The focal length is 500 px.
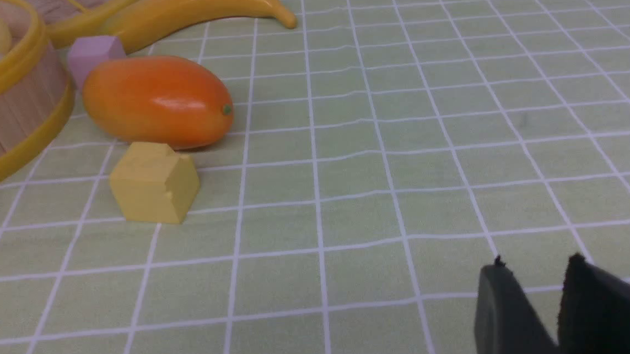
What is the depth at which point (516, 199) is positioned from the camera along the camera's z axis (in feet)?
0.975

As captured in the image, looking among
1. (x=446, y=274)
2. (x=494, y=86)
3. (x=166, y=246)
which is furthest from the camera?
(x=494, y=86)

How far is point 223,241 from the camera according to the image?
0.956 feet

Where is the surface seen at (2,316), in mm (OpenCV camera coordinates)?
(-161, 72, 266)

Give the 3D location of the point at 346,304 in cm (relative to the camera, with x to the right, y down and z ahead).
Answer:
(1.6, 6.4, 25.2)

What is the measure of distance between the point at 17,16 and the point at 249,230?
281mm

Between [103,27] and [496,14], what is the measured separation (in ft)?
1.213

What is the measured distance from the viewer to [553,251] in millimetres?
265

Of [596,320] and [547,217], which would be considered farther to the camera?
[547,217]

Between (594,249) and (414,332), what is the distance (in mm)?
112

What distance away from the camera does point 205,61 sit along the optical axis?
45.4 centimetres

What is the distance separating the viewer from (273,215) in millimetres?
304

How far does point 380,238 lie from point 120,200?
153 millimetres

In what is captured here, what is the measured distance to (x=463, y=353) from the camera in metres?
0.226

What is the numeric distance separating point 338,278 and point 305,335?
1.43 inches

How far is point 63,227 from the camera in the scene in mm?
311

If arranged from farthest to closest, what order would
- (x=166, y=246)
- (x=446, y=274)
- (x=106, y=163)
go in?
1. (x=106, y=163)
2. (x=166, y=246)
3. (x=446, y=274)

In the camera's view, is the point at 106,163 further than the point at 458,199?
Yes

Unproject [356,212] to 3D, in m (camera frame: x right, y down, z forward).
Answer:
(0.025, 0.022, 0.299)

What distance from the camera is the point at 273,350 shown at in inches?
9.32

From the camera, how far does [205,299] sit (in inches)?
10.34

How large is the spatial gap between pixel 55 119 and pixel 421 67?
0.288m

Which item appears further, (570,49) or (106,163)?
(570,49)
